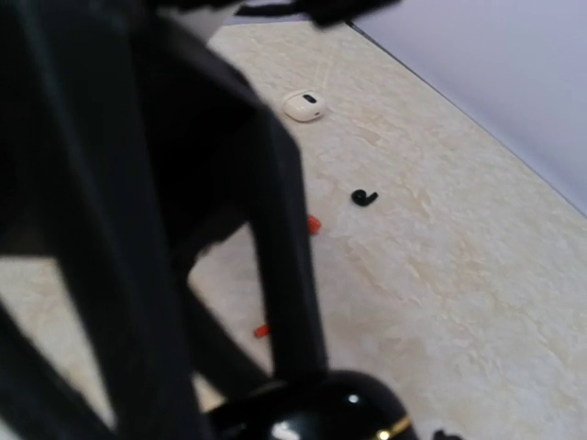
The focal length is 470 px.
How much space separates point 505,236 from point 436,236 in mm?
87

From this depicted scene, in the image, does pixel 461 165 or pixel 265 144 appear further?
pixel 461 165

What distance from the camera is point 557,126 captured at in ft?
1.867

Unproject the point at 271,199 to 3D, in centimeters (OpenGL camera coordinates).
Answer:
(-0.4, 0.5, -11.4)

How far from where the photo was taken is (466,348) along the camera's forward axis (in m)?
0.361

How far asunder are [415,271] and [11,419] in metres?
0.383

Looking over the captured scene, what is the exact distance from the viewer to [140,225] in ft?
0.199

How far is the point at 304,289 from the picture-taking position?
0.108m

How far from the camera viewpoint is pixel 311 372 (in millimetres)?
101

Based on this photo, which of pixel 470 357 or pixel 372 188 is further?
pixel 372 188

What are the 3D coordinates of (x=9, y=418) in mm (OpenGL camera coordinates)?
(-42, -30, -61)

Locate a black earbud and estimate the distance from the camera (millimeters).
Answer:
[365,198], 461 millimeters

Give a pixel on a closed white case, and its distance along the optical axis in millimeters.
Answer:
[304, 105], 540 millimeters

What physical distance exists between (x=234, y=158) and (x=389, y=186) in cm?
39.2

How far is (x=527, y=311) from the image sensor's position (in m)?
0.401

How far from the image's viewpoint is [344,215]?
44.7 cm

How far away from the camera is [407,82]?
0.688 meters

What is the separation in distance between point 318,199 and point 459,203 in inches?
6.38

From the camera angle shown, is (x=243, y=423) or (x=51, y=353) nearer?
(x=243, y=423)
